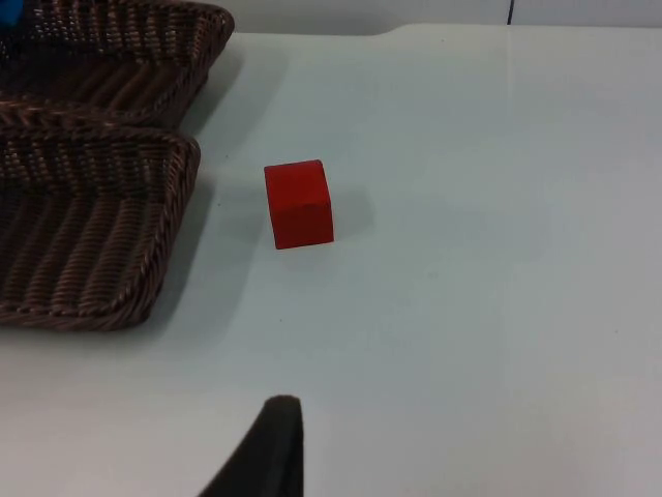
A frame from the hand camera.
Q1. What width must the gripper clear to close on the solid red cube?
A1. 48 millimeters

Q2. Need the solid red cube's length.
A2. 67 millimeters

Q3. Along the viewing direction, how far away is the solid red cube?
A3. 478 millimeters

